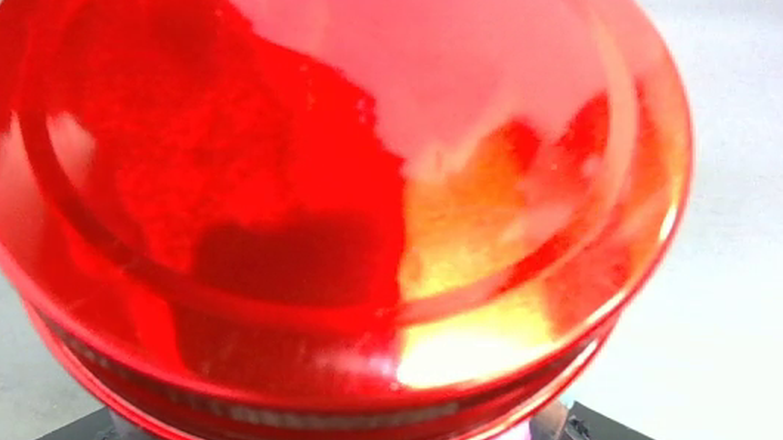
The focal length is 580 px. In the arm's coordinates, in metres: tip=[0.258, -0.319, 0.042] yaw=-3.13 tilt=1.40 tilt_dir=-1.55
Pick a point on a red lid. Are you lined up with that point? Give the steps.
Red lid: pixel (324, 204)
Going straight down, the gripper lands at: (346, 374)
Error right in the image ≈ 0.009 m (as if seen from straight overhead; perspective puts the point's pixel left of the landing spot)
Error up in the image ≈ -0.028 m (as if seen from straight overhead; perspective puts the point's pixel above the landing spot)
Image right, in the arm's axes = (cos(yaw), sin(yaw)) = (cos(-3.13), sin(-3.13)) = (-1.000, -0.012)
Image up, in the arm's axes = (-sin(yaw), cos(yaw)) = (0.012, -1.000)
Move = error right × image right + error up × image up = 0.009 × (-1.000, -0.012) + (-0.028) × (0.012, -1.000) = (-0.009, 0.028) m
New position = tip + move = (0.258, -0.319) + (-0.009, 0.028) = (0.249, -0.291) m
Length of the move = √((-0.009)² + 0.028²) = 0.029 m
Lined up (within 0.02 m)? 0.029 ≥ 0.02, so no
